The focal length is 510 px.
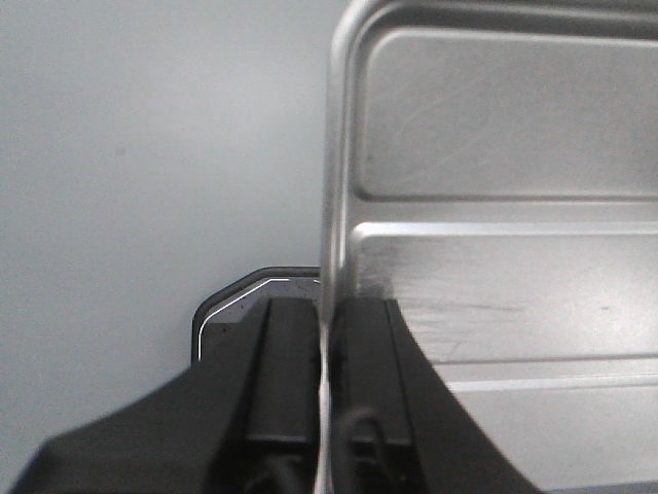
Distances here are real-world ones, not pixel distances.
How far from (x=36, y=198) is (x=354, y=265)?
3.113 ft

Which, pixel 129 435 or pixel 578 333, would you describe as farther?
pixel 578 333

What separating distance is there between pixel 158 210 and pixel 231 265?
0.165 meters

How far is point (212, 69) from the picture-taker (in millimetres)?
935

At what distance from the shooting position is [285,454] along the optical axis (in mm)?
80

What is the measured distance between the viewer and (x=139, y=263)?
0.957 m

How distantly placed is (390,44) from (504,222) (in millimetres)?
62

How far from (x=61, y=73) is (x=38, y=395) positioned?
1.946 feet

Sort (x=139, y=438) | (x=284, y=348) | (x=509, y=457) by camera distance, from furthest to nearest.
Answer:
1. (x=509, y=457)
2. (x=284, y=348)
3. (x=139, y=438)

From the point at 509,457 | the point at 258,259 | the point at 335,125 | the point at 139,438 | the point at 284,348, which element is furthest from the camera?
the point at 258,259

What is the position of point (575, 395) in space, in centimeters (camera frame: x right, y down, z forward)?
(8.7, 5.8, 17.5)

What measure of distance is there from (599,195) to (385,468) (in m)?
0.116

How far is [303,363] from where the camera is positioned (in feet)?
0.316

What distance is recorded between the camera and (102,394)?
0.972 m

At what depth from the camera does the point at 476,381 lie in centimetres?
16.6

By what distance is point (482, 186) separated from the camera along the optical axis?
5.80 inches

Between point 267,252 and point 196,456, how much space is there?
0.901 meters

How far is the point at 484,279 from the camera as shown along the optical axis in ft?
0.515

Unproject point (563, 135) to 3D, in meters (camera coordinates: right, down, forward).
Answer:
(0.069, -0.025, 0.145)

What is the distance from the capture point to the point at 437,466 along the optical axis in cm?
6.7

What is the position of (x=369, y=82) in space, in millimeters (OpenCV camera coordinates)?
(13, -35, 129)

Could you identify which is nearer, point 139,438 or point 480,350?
point 139,438

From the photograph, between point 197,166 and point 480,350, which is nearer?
point 480,350
